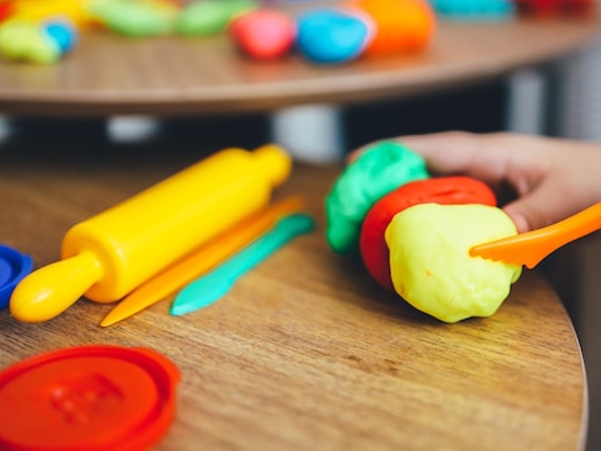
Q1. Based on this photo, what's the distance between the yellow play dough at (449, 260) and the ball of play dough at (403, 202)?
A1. Roughly 37 millimetres.

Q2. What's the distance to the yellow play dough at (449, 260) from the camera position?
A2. Roughly 419 millimetres.

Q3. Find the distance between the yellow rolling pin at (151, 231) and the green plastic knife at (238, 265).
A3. Roughly 42 millimetres.

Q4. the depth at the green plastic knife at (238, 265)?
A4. Roughly 477 millimetres.

